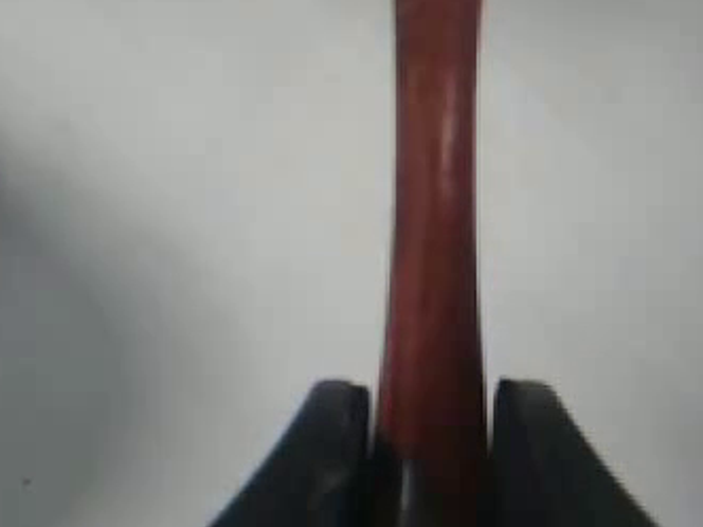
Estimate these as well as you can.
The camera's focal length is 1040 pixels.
depth reading for pixel (119,151) (m) ... 0.228
pixel (505,301) range from camera (m) ... 0.264
which nearer pixel (322,252) vs pixel (532,475) ... pixel (532,475)
closer one (pixel (248,517), pixel (70,62)) ... pixel (248,517)
pixel (119,151) to pixel (70,62) dist (m) ... 0.021
pixel (403,367) → pixel (532,475) length (m) ... 0.016
spatial distance pixel (322,252) to pixel (248,517) (m) ... 0.161
pixel (403,367) depth (m) ... 0.102
